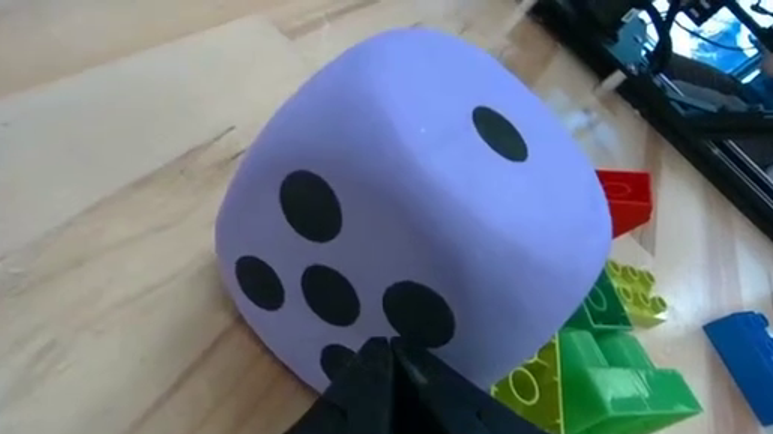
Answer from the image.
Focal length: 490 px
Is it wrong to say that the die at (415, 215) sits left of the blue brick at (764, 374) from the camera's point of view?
no
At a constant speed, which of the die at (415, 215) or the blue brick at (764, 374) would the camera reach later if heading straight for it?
the blue brick
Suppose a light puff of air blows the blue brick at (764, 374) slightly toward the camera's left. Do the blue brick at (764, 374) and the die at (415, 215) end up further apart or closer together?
closer together
